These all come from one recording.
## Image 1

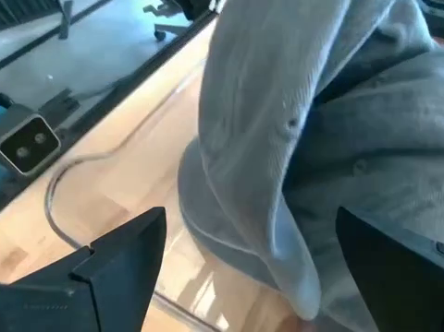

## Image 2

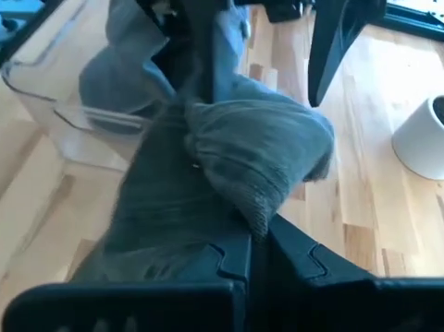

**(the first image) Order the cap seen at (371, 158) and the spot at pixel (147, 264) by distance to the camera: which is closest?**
The spot at pixel (147, 264) is in front.

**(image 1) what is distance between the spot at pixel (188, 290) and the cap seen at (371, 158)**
Looks like 0.158 m.

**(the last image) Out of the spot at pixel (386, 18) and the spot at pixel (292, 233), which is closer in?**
That's the spot at pixel (292, 233).

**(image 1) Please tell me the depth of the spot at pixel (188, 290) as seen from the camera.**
Approximately 0.219 m.

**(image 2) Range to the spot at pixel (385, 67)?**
I'd estimate 0.520 m.

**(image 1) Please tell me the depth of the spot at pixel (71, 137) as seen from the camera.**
It's about 0.289 m away.

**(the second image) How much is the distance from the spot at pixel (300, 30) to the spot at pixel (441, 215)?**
Best guess: 0.381 m.

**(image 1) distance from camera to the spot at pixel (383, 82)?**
Estimated at 0.130 m.

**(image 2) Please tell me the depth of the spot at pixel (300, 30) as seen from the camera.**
Depth: 0.545 m.

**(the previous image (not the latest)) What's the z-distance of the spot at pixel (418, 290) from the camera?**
0.067 m or so.

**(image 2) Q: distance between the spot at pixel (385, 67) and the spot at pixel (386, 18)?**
~0.147 m

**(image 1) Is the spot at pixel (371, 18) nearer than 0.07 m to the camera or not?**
No.

